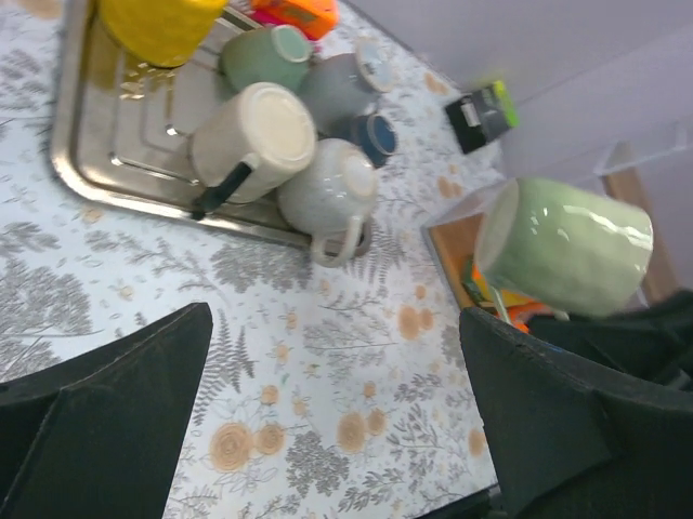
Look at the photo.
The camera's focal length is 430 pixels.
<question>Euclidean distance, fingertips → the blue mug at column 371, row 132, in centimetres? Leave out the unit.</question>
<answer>35.6</answer>
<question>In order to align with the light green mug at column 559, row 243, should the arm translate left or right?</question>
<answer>right</answer>
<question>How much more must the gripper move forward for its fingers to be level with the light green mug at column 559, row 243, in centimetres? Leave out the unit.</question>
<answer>9.6</answer>
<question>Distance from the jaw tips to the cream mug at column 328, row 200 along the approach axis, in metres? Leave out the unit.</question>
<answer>0.225</answer>
